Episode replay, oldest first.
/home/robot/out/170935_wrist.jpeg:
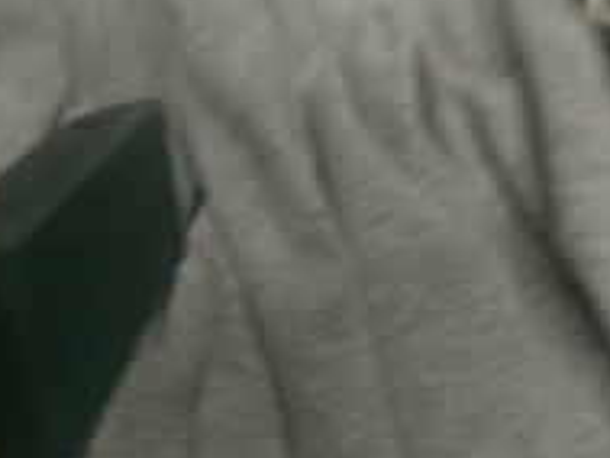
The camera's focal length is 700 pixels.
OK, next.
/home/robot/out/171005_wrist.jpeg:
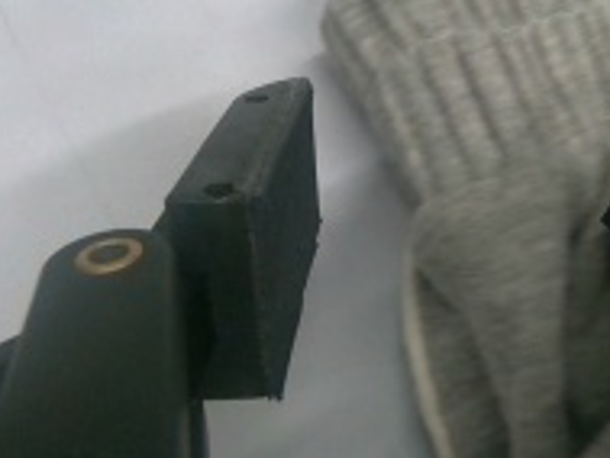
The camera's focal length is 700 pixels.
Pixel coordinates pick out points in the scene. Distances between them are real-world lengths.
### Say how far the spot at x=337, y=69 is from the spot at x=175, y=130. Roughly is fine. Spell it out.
Three centimetres

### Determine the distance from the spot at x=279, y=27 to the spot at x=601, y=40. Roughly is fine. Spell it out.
Six centimetres

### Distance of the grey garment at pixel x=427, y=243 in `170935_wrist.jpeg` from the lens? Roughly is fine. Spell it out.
Fourteen centimetres

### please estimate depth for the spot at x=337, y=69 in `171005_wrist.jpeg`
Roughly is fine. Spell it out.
Twelve centimetres

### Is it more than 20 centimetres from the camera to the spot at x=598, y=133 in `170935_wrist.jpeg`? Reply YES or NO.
NO

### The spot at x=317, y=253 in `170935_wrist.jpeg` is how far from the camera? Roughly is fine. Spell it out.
Fourteen centimetres

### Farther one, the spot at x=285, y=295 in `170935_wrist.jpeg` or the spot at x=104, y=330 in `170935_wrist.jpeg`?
The spot at x=285, y=295 in `170935_wrist.jpeg`

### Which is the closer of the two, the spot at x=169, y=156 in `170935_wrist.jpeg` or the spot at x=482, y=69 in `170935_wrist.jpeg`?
The spot at x=169, y=156 in `170935_wrist.jpeg`

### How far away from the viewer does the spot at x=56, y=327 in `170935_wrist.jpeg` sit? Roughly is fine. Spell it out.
Seven centimetres

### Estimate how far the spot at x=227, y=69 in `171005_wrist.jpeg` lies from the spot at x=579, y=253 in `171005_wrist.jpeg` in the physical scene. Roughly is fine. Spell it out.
Seven centimetres

